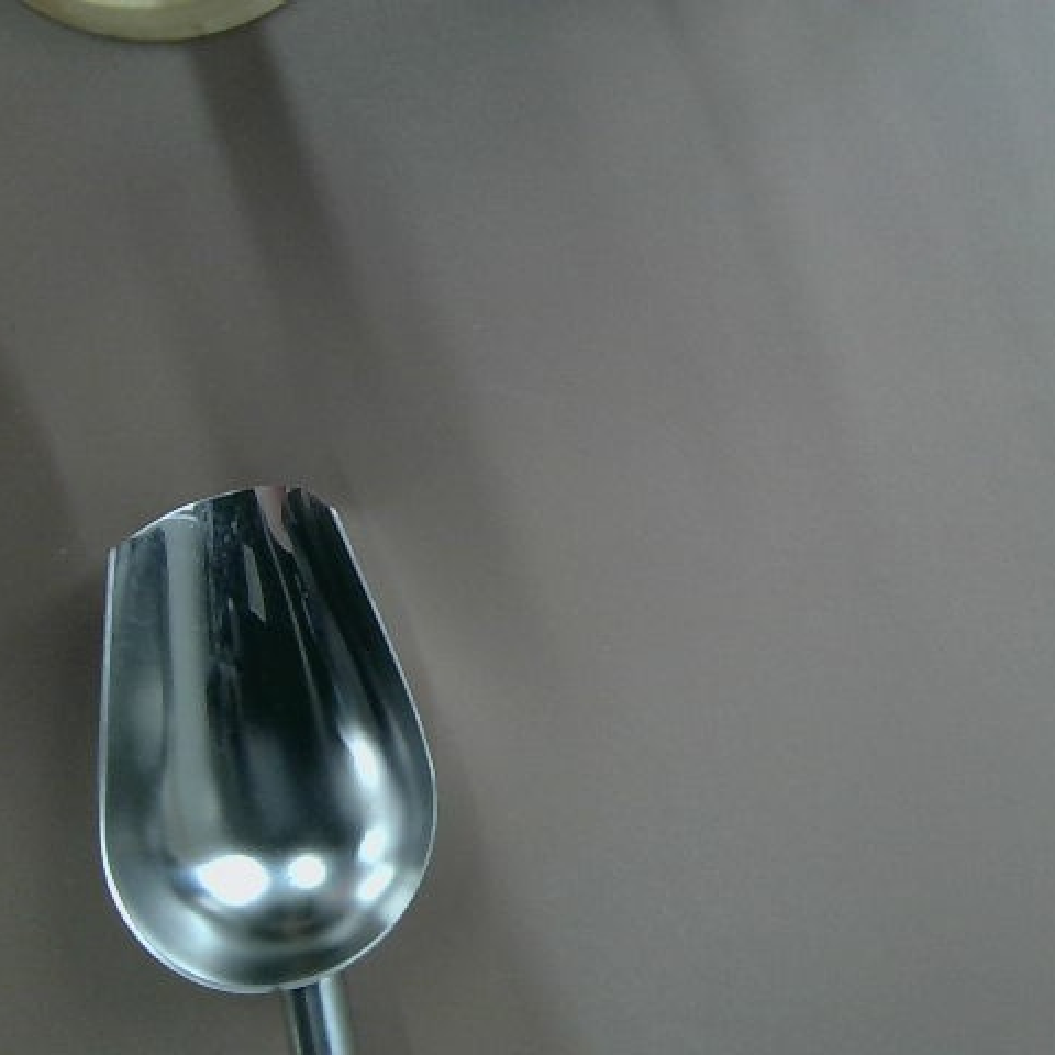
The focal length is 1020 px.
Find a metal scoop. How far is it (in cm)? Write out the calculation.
Position in the image: (264, 752)
Endpoints: (267, 486), (267, 990)
Apparent size = 990 - 486 = 504 px
Actual size ~ 14.9 cm
Distance = focal length * actual size / apparent size = 1020 * 14.9 / 504 = 30.2 cm
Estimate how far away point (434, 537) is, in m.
0.34
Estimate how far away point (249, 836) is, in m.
0.31
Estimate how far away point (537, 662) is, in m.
0.34
